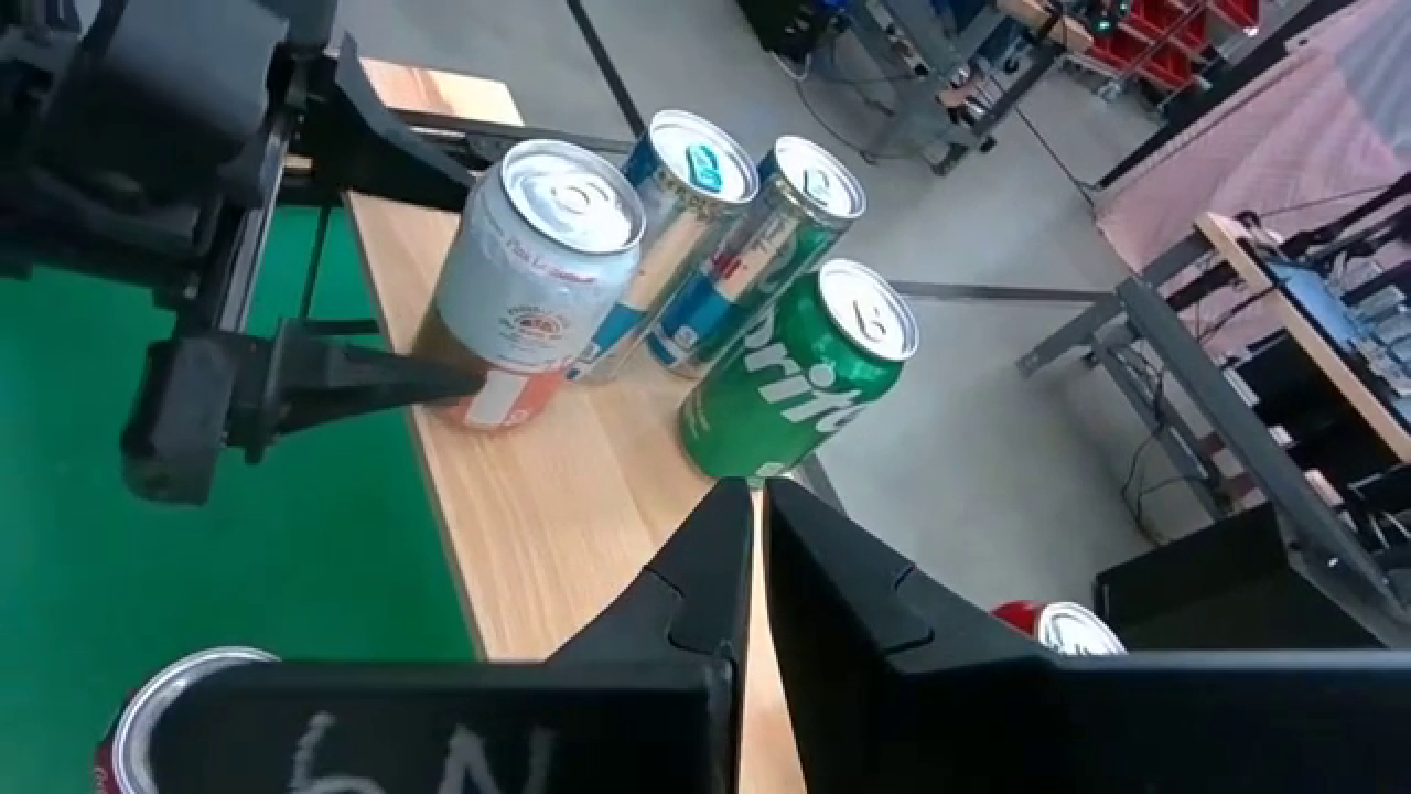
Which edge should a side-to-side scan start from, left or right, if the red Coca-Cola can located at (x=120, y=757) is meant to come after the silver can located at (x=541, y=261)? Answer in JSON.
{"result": "right"}
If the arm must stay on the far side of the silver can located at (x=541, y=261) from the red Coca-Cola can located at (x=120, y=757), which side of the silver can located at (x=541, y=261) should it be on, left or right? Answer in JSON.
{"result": "right"}
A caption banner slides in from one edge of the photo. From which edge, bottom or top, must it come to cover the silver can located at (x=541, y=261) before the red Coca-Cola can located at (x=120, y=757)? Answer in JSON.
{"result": "top"}
